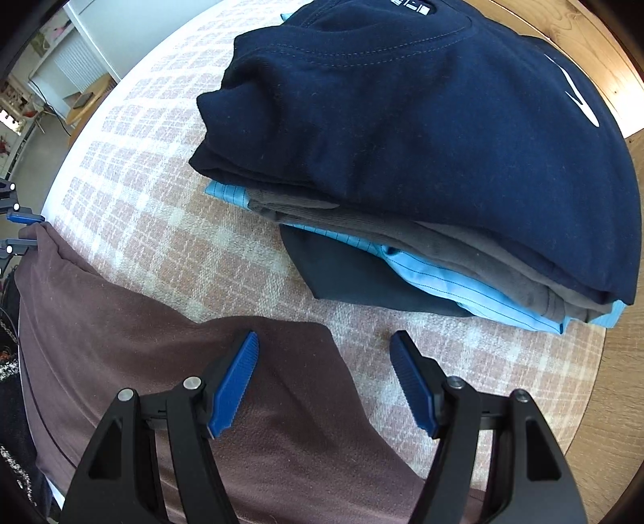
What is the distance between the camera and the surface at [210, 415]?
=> Its depth is about 63 millimetres.
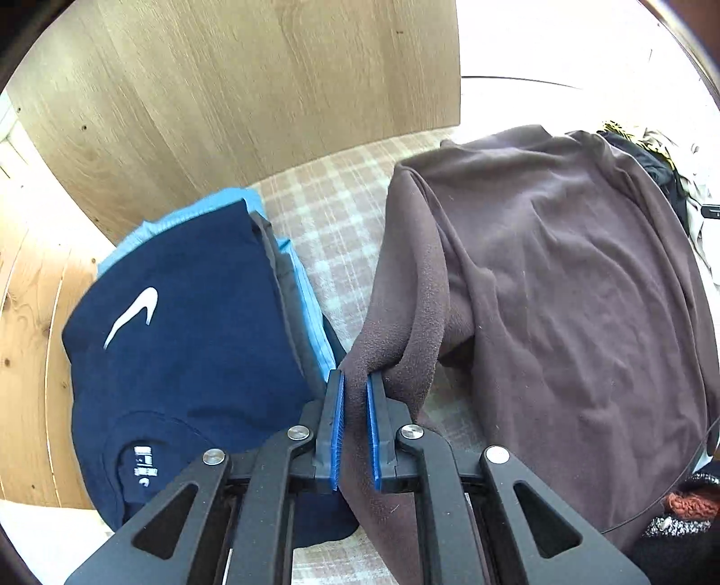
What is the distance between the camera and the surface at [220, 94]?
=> Its depth is about 178 millimetres.
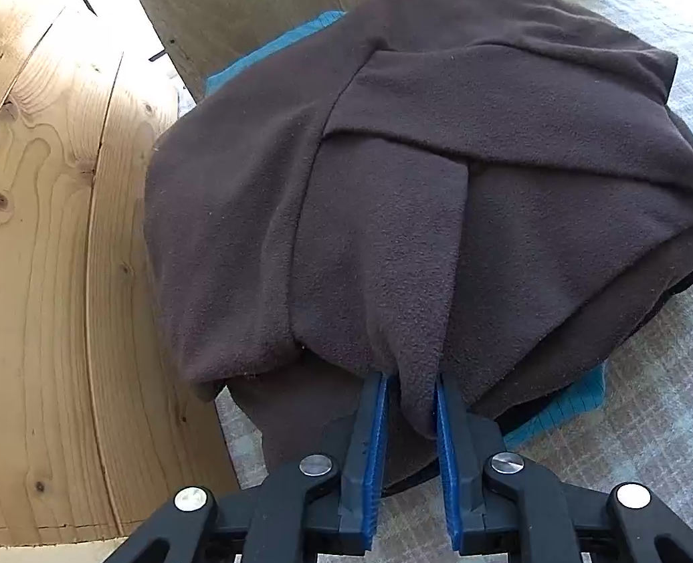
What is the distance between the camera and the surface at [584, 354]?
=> Its depth is about 128 millimetres.
